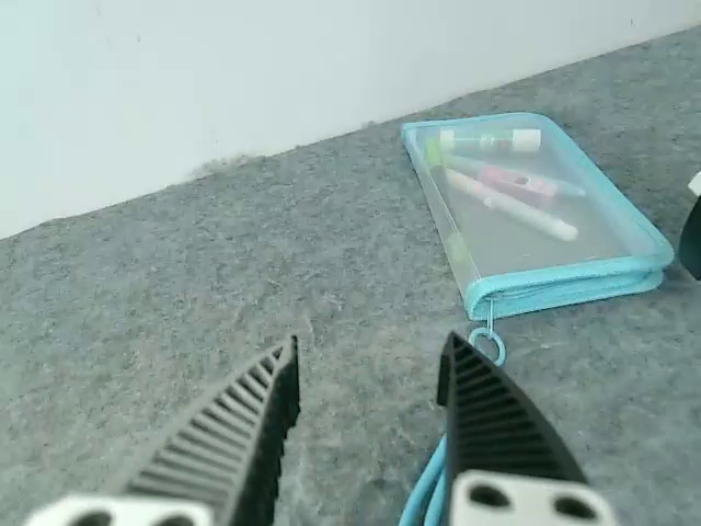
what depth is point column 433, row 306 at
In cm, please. 29.3
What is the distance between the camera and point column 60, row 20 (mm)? 340
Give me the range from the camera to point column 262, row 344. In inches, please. 11.5
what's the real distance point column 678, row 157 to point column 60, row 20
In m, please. 0.442
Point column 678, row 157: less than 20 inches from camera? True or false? true
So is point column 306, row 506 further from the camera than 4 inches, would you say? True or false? true
